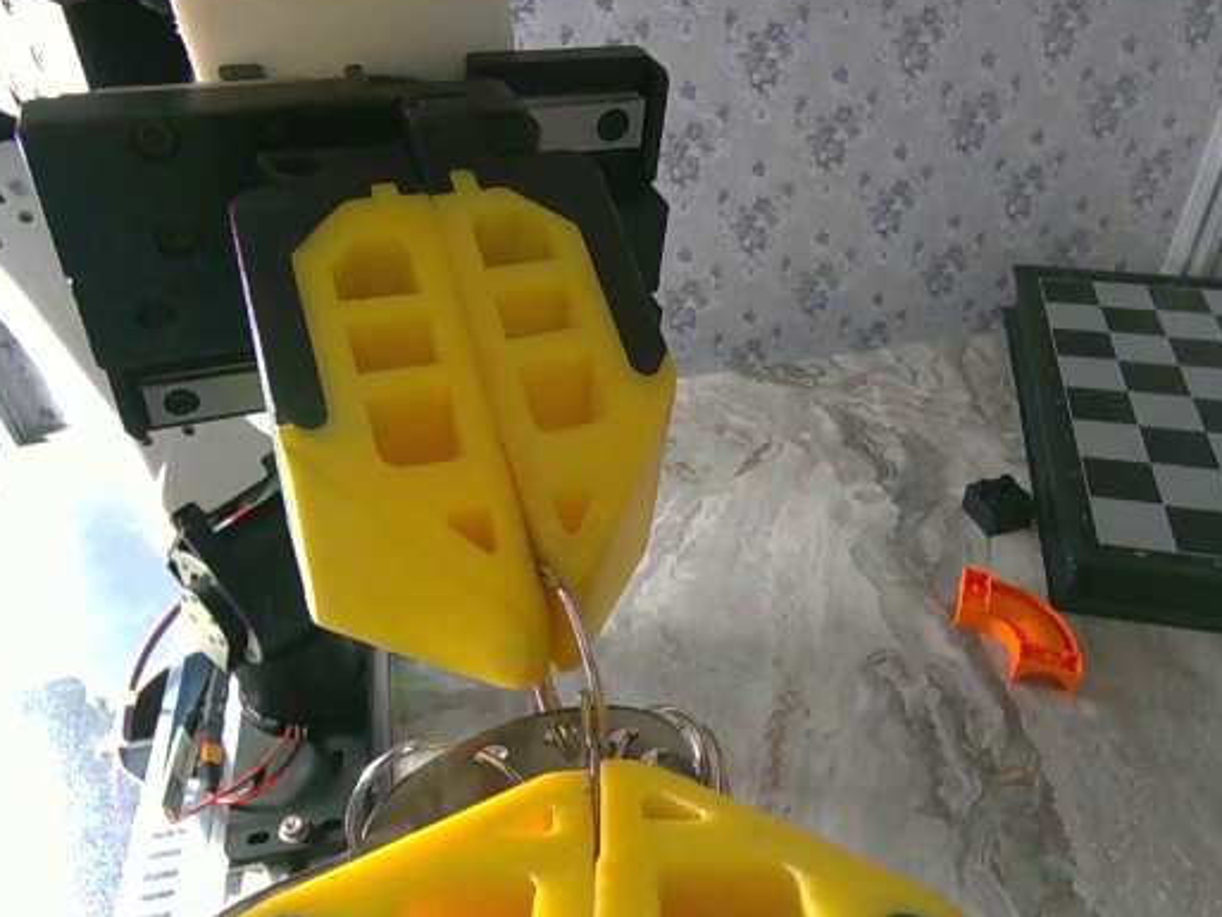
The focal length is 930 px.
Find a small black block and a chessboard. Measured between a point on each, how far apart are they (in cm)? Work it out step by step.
Small black block: at (996, 503), depth ≈ 59.0 cm
Chessboard: at (1182, 432), depth ≈ 59.7 cm
Gap in the image plane ≈ 13.3 cm
Depth gap = 59.7 - 59.0 = 0.7 cm
Distance = sqrt(gap in the image plane^2 + depth gap^2) = sqrt(13.3^2 + 0.7^2) = 13.3 cm
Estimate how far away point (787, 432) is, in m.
0.687
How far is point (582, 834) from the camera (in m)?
0.076
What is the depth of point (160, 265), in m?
0.140
